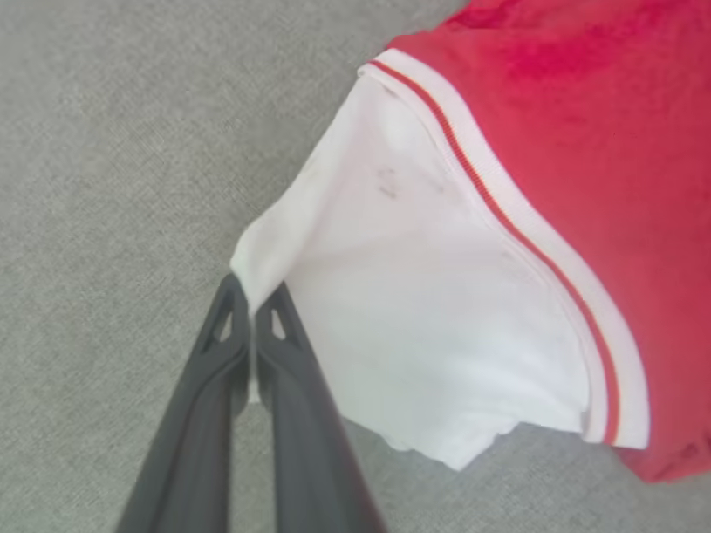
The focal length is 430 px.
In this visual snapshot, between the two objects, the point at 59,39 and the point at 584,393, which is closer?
the point at 584,393

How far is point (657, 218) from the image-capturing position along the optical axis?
0.531 feet

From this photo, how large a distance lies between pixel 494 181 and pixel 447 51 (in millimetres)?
53

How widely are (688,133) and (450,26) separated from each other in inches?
3.71

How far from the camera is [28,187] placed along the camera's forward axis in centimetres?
17.4

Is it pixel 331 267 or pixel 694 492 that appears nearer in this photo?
pixel 331 267

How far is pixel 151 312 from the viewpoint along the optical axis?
0.554 ft

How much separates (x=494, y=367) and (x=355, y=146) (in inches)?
3.35

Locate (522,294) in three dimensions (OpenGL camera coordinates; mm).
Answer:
(53, -9, -150)

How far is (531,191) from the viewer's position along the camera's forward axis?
15.6cm

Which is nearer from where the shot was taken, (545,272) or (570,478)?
(545,272)

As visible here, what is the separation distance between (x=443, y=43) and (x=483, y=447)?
0.484ft

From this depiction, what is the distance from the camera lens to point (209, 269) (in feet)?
0.56

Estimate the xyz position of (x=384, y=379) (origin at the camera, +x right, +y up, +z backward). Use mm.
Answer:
(9, -38, -149)

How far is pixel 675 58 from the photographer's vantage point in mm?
173

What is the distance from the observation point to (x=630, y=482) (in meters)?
0.18

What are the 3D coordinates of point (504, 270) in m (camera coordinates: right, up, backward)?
(0.048, -0.001, -0.152)

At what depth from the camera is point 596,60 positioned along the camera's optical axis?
0.17m

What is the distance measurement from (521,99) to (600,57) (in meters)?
0.04

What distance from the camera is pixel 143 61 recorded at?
0.18 metres

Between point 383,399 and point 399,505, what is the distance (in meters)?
0.05
